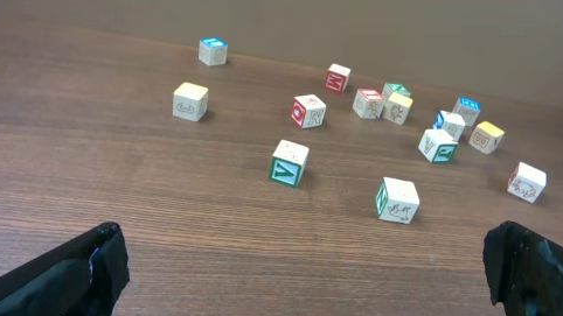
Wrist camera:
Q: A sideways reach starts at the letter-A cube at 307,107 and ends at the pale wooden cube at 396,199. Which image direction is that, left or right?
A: Right.
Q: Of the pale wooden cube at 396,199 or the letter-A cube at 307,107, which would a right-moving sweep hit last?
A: The pale wooden cube.
